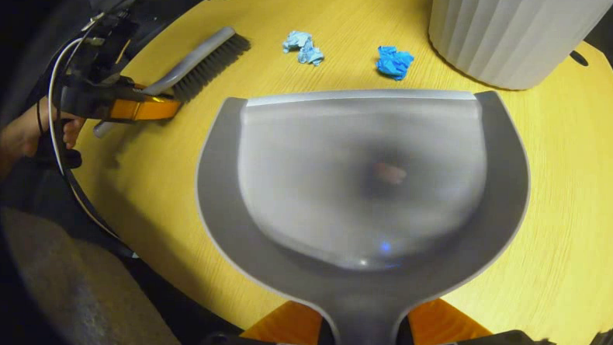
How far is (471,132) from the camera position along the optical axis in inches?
5.51

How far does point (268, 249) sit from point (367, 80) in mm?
241

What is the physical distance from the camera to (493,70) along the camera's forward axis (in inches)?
7.90

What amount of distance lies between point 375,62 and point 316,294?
0.890 ft

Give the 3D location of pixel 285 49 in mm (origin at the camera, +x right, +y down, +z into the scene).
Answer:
(-40, -203, 325)

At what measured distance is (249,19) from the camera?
0.404 meters

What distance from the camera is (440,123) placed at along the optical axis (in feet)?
0.483

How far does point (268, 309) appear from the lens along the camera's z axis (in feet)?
0.692

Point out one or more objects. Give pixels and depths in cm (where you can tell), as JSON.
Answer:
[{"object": "broom", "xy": [196, 67], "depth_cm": 31.3}, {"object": "table", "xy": [585, 201]}, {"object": "darker scrap", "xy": [395, 60], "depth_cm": 24.8}, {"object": "grey dustpan", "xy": [364, 176], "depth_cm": 15.4}, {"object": "garbage bin", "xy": [510, 7]}, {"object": "pale scrap", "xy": [302, 46], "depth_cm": 29.8}]

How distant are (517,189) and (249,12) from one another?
0.566 meters

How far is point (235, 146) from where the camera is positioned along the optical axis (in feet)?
0.561

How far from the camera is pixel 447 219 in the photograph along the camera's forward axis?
0.427 feet

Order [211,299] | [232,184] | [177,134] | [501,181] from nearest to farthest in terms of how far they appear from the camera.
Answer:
[501,181] → [232,184] → [211,299] → [177,134]

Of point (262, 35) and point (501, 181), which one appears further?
point (262, 35)

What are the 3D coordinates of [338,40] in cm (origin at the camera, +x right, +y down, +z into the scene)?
(3.6, -21.7, 31.3)

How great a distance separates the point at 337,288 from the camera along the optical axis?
0.119m

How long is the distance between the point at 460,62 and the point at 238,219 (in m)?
0.299

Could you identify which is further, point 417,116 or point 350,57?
point 350,57
